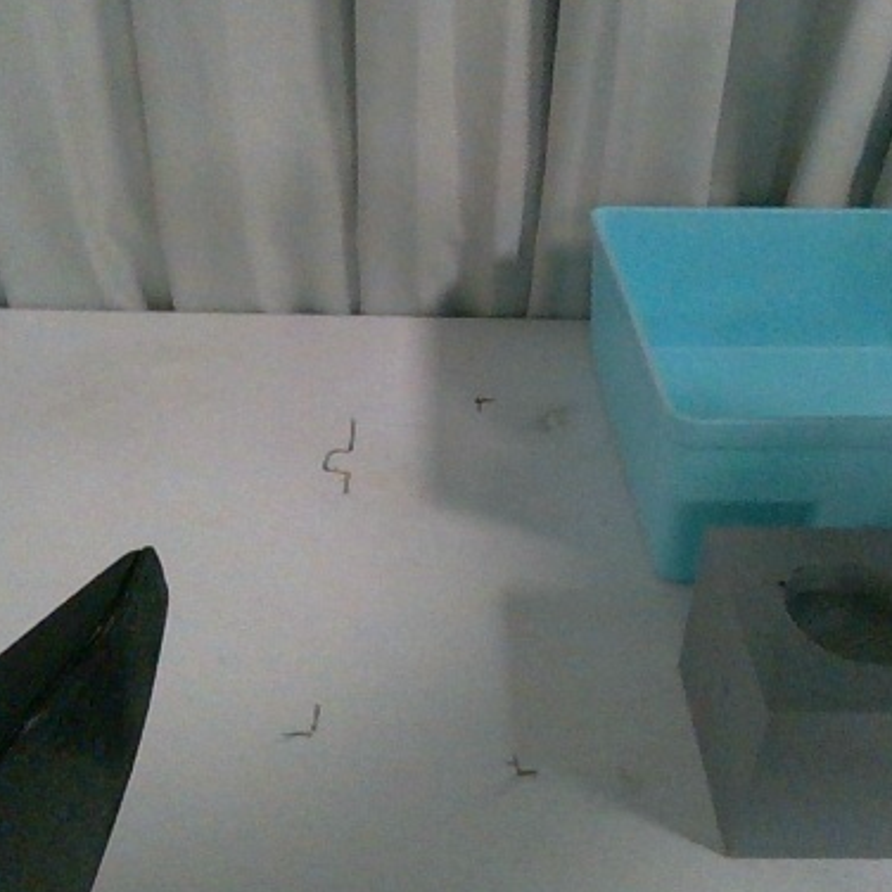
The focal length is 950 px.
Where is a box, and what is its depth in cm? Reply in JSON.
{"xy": [833, 748], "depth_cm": 30.6}
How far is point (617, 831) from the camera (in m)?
0.349
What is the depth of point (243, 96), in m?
0.584
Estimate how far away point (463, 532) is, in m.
0.492
